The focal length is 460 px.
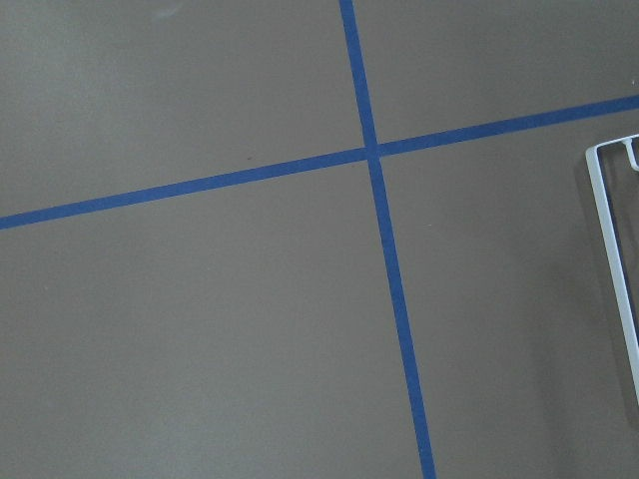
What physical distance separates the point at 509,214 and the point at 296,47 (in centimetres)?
21.3

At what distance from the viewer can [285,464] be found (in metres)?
0.380

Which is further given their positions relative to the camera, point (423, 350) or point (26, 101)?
point (26, 101)

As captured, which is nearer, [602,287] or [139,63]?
[602,287]

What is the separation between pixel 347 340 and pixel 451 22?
262 mm

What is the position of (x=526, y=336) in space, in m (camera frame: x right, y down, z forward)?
(0.160, 0.074, 0.357)

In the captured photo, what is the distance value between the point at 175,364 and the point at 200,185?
0.497 ft

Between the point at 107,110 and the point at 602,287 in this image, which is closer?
the point at 602,287

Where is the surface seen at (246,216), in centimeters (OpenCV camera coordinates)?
(-6.0, -2.1, 37.9)

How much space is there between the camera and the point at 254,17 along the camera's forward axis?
374mm

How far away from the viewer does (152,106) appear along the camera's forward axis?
38.4 centimetres

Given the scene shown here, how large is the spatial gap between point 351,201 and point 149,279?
0.181 metres

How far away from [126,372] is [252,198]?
0.183 meters

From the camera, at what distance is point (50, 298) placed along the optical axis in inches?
15.66

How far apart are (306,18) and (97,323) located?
0.307m

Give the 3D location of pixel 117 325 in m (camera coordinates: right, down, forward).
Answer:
(-0.171, 0.071, 0.392)

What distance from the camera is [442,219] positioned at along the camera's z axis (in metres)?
0.362

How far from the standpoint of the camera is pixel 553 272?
0.354 metres

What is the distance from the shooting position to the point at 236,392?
0.383 m

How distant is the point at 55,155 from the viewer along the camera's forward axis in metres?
0.394

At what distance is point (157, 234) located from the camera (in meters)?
0.387
